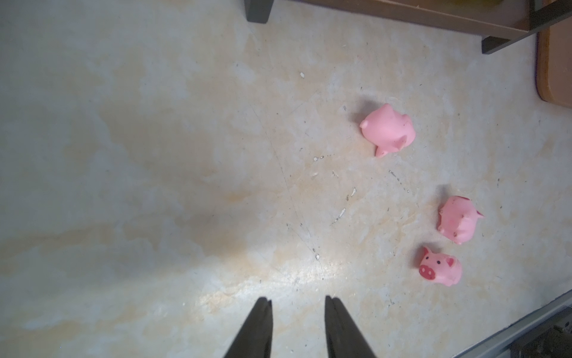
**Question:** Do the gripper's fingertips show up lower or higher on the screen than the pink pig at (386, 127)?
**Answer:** The gripper's fingertips are lower in the image.

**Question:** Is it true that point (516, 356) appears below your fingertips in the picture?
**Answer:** Yes.

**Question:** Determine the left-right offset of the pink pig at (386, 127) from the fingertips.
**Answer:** The off-center distance of the pink pig at (386, 127) from the gripper centerline is 7.8 centimeters right.

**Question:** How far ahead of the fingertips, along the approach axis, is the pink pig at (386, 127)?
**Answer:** The forward offset of the pink pig at (386, 127) from the gripper's fingertips along the gripper's axis is 10.4 centimeters.

